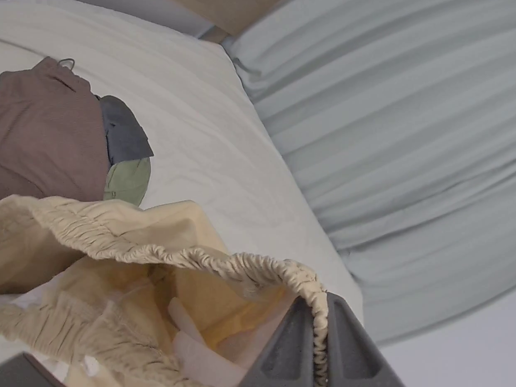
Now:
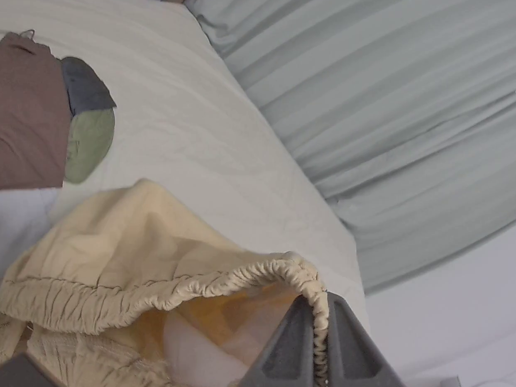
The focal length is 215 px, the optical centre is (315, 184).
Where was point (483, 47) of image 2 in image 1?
[503, 110]
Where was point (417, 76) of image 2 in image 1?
[438, 137]
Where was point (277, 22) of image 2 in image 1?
[309, 75]
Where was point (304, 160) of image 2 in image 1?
[320, 211]
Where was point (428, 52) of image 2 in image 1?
[450, 114]
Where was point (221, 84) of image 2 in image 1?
[250, 130]
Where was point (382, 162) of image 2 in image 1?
[398, 218]
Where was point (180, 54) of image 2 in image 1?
[215, 99]
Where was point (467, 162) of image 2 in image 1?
[481, 221]
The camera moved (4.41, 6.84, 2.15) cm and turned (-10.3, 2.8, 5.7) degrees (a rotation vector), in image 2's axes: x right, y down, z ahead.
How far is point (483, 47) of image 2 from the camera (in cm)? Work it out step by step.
Same point in image 1: (503, 110)
Lens distortion: too large to triangulate
Estimated depth ≈ 94.8 cm
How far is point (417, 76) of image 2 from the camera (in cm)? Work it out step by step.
Same point in image 1: (438, 137)
Lens distortion: too large to triangulate
Estimated depth ≈ 107.9 cm
